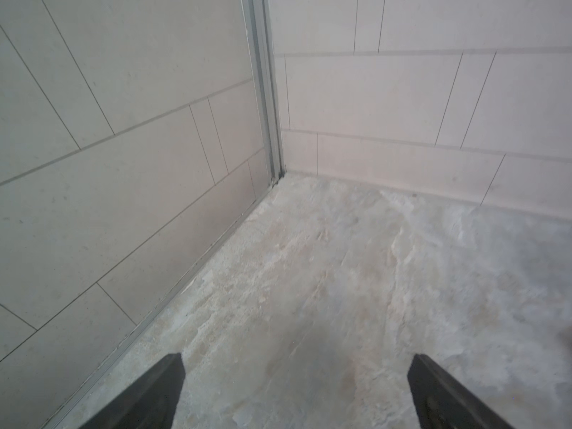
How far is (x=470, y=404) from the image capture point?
6.1 centimetres

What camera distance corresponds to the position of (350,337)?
0.241 m

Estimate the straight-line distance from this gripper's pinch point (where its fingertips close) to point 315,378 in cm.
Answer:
15.5

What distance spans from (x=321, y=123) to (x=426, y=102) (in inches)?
7.21

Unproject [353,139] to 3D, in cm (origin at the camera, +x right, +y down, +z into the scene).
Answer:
(13.1, -13.3, 46.3)

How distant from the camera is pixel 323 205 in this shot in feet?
1.371

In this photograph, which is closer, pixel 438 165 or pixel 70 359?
pixel 70 359

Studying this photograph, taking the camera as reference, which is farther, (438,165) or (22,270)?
(438,165)

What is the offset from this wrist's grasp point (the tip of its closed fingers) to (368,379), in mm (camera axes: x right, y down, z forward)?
(71, 87, 117)

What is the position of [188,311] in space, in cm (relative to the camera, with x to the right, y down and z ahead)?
(-11.5, 10.9, 28.7)

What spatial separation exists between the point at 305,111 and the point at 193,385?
444 millimetres

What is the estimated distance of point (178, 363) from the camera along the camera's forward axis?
0.289ft

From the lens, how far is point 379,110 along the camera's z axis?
0.417 metres

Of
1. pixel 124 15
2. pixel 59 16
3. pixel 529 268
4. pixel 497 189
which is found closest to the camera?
pixel 59 16

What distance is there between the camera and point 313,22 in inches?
15.70

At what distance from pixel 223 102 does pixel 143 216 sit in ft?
0.639

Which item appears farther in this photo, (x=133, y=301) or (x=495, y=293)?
(x=133, y=301)

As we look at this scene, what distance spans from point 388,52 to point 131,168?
1.285ft

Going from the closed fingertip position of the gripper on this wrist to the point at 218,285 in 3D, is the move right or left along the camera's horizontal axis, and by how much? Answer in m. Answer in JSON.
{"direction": "left", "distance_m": 0.091}

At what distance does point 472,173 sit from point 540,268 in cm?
17.5

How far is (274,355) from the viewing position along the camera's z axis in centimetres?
23.7

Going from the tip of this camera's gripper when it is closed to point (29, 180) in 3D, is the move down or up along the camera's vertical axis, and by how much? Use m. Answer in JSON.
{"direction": "up", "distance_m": 0.081}

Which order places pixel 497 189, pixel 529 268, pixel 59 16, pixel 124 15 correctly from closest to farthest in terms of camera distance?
pixel 59 16, pixel 124 15, pixel 529 268, pixel 497 189

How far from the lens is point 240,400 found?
0.212 meters

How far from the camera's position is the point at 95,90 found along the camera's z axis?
0.800 ft

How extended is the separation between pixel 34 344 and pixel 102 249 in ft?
0.319

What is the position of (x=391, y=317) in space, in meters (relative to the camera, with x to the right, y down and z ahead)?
(0.114, 0.106, 0.250)
